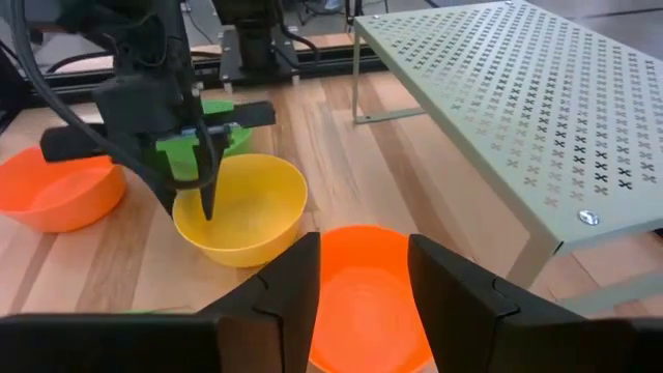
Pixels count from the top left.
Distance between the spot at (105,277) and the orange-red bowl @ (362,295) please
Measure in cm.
23.2 cm.

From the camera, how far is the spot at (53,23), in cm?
19.8 cm.

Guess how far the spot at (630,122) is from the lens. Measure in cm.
22.1 cm.

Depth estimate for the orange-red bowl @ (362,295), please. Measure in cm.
28.2 cm.

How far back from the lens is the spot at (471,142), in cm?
21.0 cm.

